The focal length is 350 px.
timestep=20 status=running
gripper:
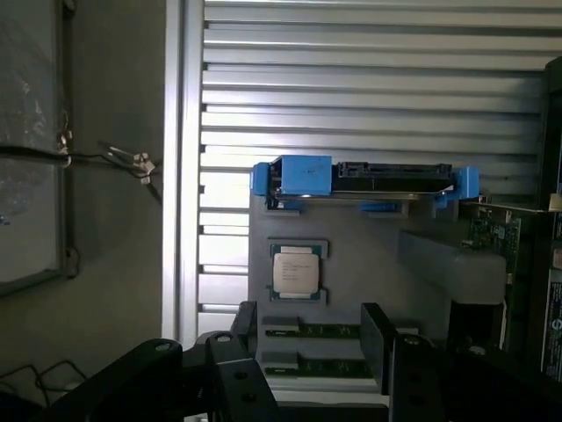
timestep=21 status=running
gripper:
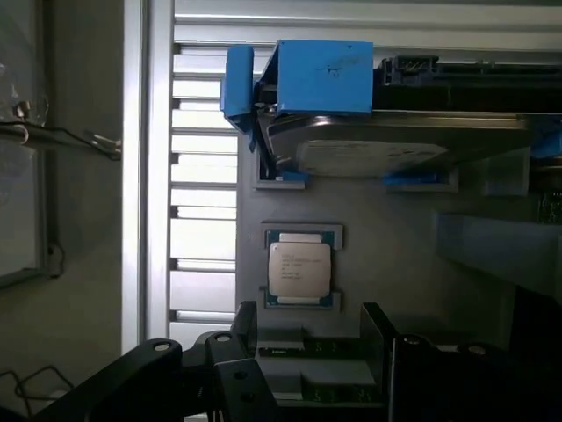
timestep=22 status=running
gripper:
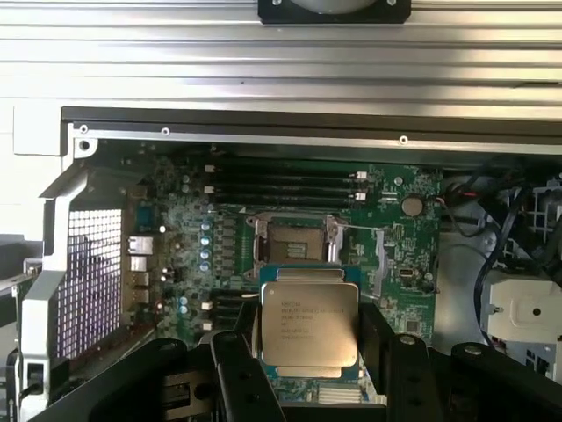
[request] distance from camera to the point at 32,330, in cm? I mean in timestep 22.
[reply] 21
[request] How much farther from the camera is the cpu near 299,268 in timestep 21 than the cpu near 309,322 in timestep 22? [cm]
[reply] 10
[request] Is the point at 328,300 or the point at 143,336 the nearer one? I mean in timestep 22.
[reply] point at 328,300
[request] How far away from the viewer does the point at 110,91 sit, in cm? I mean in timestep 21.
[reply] 105
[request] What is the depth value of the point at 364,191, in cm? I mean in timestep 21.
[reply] 25
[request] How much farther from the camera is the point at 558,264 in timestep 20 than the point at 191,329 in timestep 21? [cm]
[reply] 5
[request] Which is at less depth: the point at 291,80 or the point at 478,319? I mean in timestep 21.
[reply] point at 291,80
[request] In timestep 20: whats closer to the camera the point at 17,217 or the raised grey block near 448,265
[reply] raised grey block near 448,265
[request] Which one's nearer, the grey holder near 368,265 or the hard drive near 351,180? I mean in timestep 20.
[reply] hard drive
